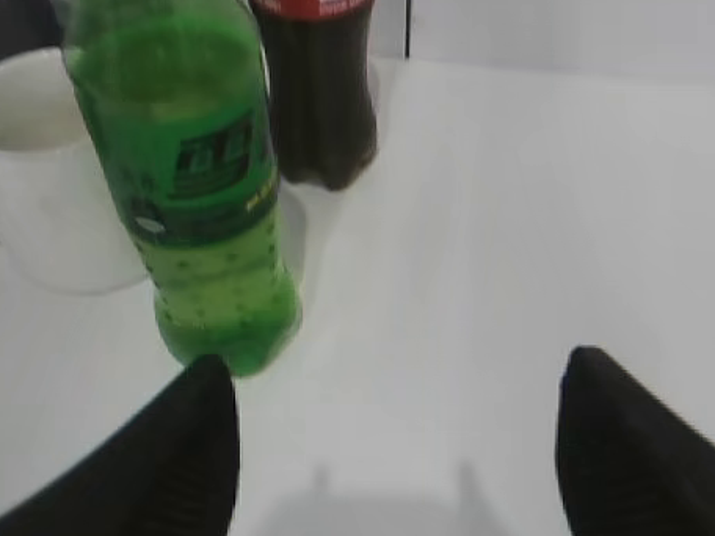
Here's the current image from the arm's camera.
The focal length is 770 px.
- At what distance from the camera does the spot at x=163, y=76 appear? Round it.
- 23 cm
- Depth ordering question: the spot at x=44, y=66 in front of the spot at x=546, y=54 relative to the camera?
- Yes
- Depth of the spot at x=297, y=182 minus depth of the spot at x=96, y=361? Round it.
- 7 cm
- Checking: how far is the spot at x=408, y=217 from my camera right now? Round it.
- 41 cm
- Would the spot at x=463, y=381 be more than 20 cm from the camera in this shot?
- Yes
